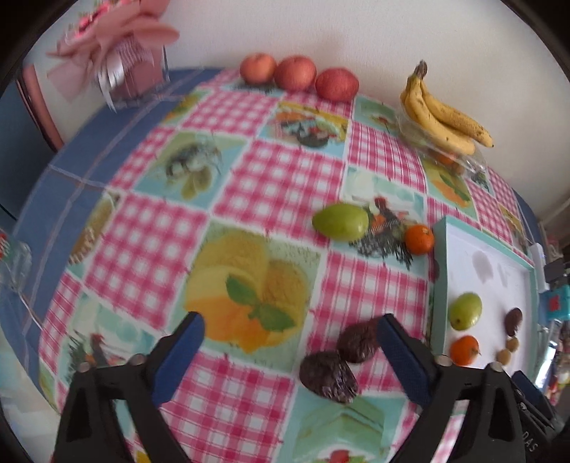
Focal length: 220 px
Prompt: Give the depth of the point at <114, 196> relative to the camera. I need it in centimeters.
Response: 20 cm

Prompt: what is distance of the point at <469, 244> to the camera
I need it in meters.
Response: 0.23 m

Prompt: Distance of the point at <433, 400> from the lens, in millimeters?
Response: 45 mm

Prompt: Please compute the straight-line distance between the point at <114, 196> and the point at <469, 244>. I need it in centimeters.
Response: 47 cm

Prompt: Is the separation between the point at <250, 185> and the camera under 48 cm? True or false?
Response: true

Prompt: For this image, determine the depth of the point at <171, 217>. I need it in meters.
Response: 0.20 m

